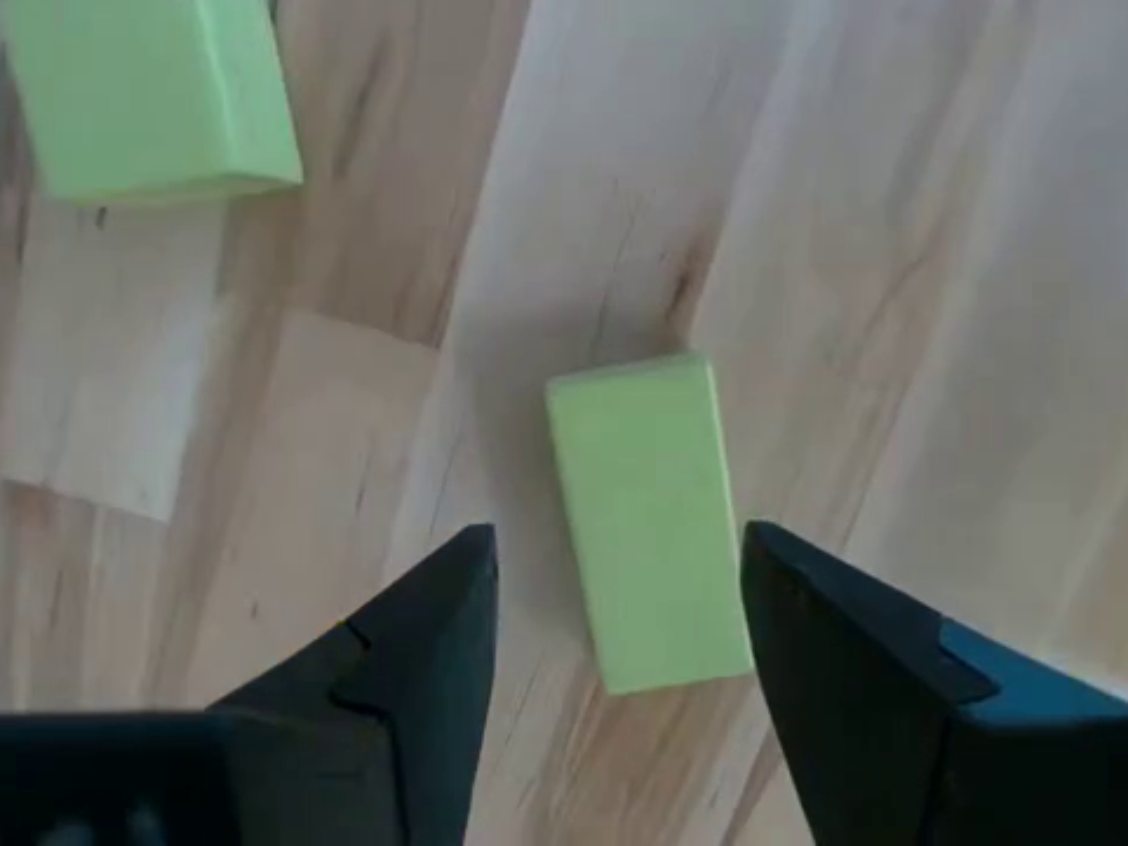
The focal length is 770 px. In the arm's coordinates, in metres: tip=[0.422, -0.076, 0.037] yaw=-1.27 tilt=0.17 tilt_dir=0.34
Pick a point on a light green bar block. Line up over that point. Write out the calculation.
Light green bar block: pixel (649, 553)
Spot straight below the gripper: (617, 499)
Gap right in the image ~ 0.005 m
Gap up in the image ~ -0.010 m
Image right, in the arm's axes = (cos(yaw), sin(yaw)) = (cos(-1.27), sin(-1.27)) = (0.296, -0.955)
Image up, in the arm's axes = (-sin(yaw), cos(yaw)) = (0.955, 0.296)
Move = gap right * image right + gap up * image up = 0.005 * (0.296, -0.955) + (-0.010) * (0.955, 0.296) = (-0.008, -0.008) m
New position = tip + move = (0.422, -0.076) + (-0.008, -0.008) = (0.414, -0.084) m
Length of the move = sqrt((-0.008)**2 + (-0.008)**2) = 0.011 m
Lined up before moving (within 0.02 m)? 0.011 < 0.02, so yes
